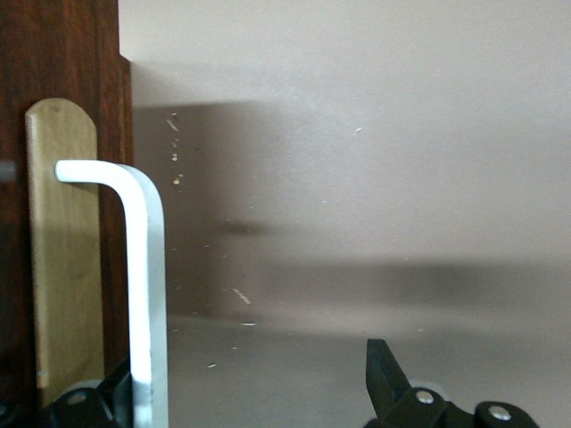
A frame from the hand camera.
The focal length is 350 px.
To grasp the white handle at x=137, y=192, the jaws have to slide left.
